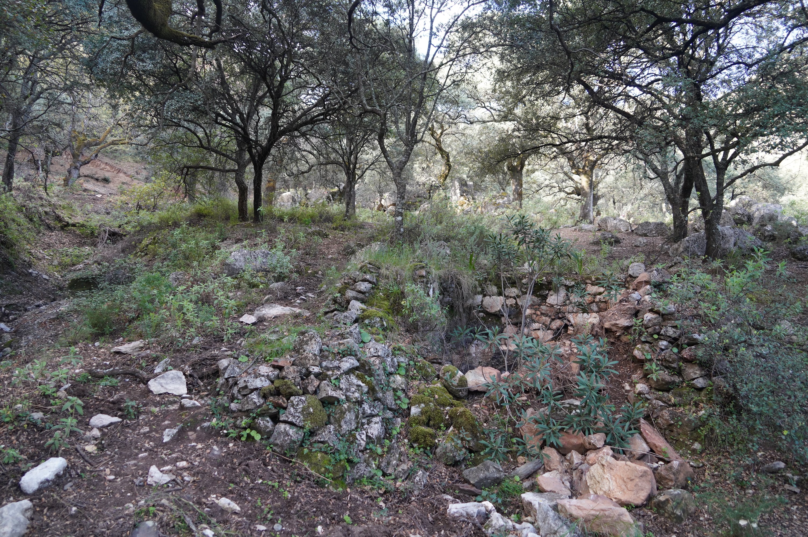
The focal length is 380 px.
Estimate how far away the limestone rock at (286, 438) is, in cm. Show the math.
Edge pixels: (292, 425), (279, 452)
Actual size: about 23.9 cm
Apparent size = sqrt((292 - 279)^2 + (452 - 425)^2) = 30 px
Distance from the camera = focal length * actual size / apparent size = 380 * 23.9 / 30 = 302.7 cm
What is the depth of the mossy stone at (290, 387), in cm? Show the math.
Edge pixels: (273, 382), (302, 394)
Actual size: about 26.4 cm
Apparent size = sqrt((302 - 273)^2 + (394 - 382)^2) = 31 px
Distance from the camera = focal length * actual size / apparent size = 380 * 26.4 / 31 = 323.6 cm
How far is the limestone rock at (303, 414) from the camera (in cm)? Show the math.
Edge pixels: (280, 416), (327, 416)
Actual size: about 38.6 cm
Apparent size = 327 - 280 = 47 px
Distance from the camera = focal length * actual size / apparent size = 380 * 38.6 / 47 = 312.1 cm
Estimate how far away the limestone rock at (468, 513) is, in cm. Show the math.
Edge pixels: (447, 512), (495, 511)
Actual size: about 35.9 cm
Apparent size = sqrt((495 - 447)^2 + (512 - 511)^2) = 48 px
Distance from the camera = focal length * actual size / apparent size = 380 * 35.9 / 48 = 284.2 cm
